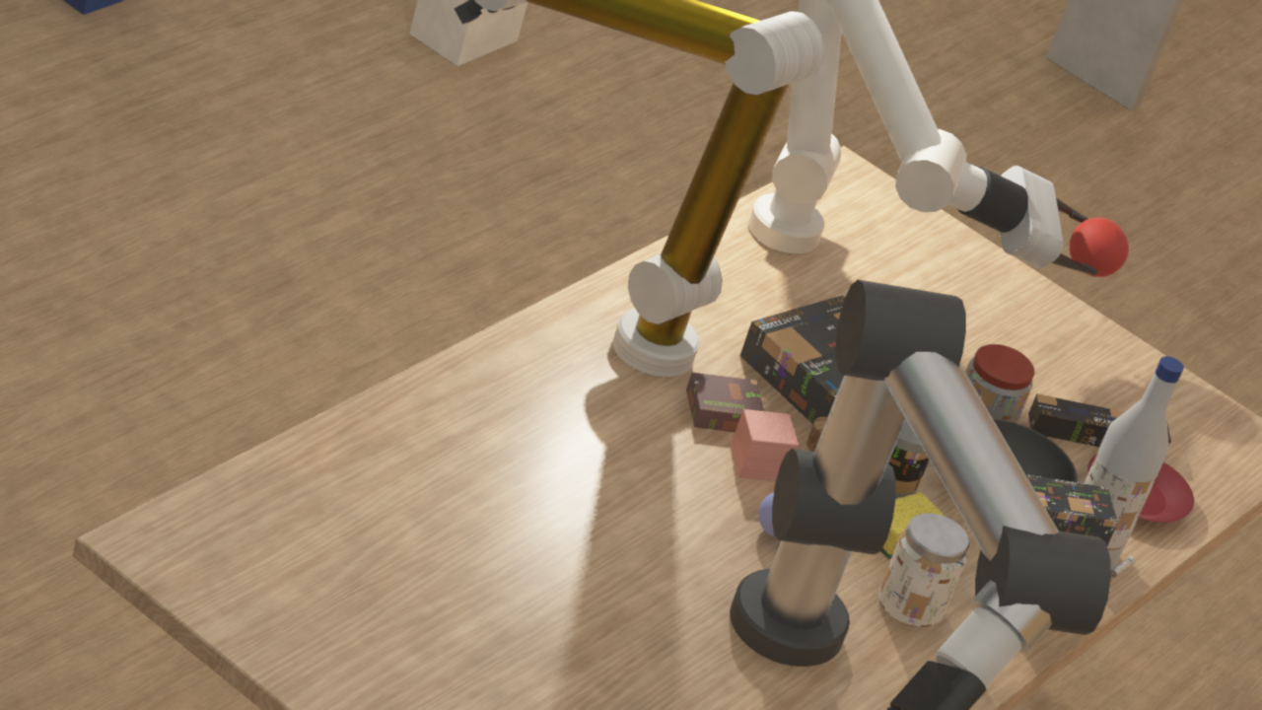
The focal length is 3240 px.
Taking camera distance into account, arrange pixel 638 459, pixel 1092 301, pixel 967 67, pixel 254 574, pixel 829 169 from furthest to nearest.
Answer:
pixel 967 67, pixel 1092 301, pixel 829 169, pixel 638 459, pixel 254 574

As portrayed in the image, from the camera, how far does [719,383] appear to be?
402.8 centimetres

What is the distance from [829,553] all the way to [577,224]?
2334 millimetres

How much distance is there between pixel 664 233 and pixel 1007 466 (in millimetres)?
2576

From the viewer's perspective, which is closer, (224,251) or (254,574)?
(254,574)

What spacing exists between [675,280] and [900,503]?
0.388m

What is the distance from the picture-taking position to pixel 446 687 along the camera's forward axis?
350.5cm

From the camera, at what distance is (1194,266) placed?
6.311 m

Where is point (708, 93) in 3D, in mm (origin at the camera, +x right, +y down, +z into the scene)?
(152, -514, 6363)

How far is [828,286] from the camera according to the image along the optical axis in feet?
14.161

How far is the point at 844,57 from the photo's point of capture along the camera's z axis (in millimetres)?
6612

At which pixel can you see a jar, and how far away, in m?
[1002, 380], 4.074 m

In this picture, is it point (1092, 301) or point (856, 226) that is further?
point (1092, 301)

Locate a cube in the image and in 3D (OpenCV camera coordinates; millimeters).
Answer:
(762, 444), at (159, 108, 3905)

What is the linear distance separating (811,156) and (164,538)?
3.690 feet

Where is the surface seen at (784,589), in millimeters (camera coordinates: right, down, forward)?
(173, 264, 3657)

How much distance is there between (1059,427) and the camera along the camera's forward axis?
4159 mm

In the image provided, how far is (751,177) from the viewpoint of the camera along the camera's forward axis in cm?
615.9

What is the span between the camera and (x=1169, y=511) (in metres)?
4.092
